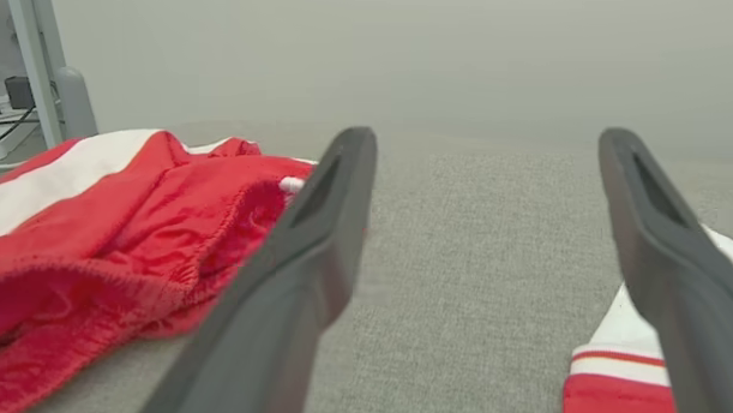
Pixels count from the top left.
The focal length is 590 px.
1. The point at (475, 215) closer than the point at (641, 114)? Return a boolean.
true
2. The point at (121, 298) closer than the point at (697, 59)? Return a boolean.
true
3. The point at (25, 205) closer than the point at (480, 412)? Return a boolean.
false
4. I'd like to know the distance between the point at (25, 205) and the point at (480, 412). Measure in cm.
Best guess: 23.6 cm.
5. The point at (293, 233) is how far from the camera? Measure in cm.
Its depth is about 8.7 cm.
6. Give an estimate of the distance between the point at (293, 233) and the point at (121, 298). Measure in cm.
The distance is about 19.9 cm.
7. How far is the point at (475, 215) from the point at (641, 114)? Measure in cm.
Roughly 41.6 cm.
